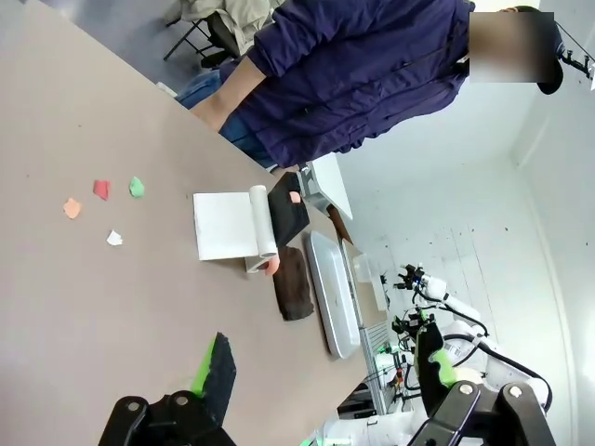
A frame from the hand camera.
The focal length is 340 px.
(1) Which of the spot at (x=561, y=160) and the spot at (x=511, y=193) is the camera farther from?
Solution: The spot at (x=511, y=193) sits farther back.
(2) From the spot at (x=133, y=281), how far is the spot at (x=483, y=315) (m)? No need to be exact.
Solution: Estimated: 4.0 metres.
(3) distance from camera to the spot at (x=133, y=281) (m)? No need to be exact.
Solution: Estimated at 0.3 metres.
(4) how far the spot at (x=511, y=193) from the spot at (x=561, y=160)
I need it in m. No need to be exact.
Solution: Close to 1.3 metres.
(5) Which one is more distant from the lens: the spot at (x=483, y=315) or the spot at (x=260, y=285)?
Solution: The more distant is the spot at (x=483, y=315).
(6) What is the true 3D distance from the spot at (x=280, y=288) to the spot at (x=534, y=317) (m)? No need to be exact.
Solution: The distance is about 3.7 metres.
(7) Which is closer to the camera if you compare the spot at (x=280, y=288) and the spot at (x=534, y=317)?
Solution: It's the spot at (x=280, y=288).
